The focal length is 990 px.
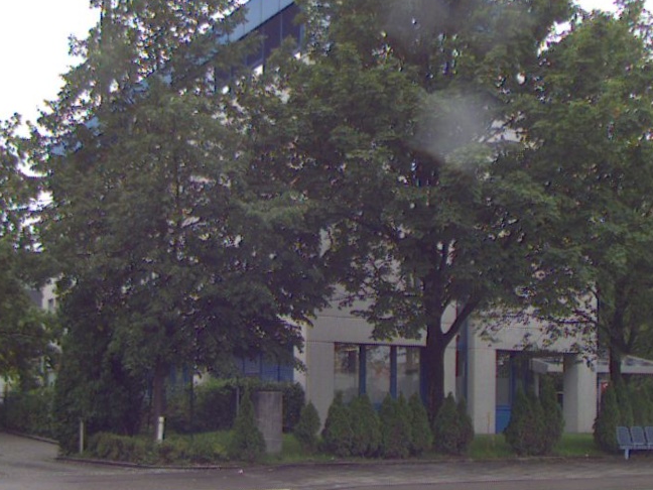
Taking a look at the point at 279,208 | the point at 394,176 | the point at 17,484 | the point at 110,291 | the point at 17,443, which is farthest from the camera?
the point at 17,443

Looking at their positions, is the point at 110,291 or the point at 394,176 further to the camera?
the point at 110,291

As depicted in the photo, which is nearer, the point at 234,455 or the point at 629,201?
the point at 234,455

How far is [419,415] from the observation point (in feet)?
73.5

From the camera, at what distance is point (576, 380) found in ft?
122

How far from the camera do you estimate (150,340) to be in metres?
20.4

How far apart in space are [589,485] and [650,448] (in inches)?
341

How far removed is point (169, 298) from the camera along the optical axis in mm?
20194

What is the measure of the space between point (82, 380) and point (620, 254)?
13.0 m

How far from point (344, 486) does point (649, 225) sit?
30.4 ft

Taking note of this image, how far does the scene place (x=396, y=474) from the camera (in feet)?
59.6

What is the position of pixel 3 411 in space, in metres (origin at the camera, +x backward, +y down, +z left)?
(-36.30, 5.99, 12.22)

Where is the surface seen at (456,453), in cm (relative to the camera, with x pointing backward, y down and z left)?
(-2261, 458, -298)

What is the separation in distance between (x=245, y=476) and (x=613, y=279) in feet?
44.2

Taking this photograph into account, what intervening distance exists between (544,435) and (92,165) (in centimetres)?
1236

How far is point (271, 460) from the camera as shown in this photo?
65.4 feet

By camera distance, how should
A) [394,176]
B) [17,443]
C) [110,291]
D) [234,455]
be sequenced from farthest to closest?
1. [17,443]
2. [110,291]
3. [394,176]
4. [234,455]

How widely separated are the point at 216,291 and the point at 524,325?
1727 centimetres

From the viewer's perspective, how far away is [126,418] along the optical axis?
82.6 ft

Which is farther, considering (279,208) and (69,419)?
(69,419)

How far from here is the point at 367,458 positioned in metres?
20.9

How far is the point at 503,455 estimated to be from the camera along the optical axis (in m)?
22.7

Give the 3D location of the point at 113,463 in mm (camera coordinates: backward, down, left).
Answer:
(-18452, 3998, 4101)
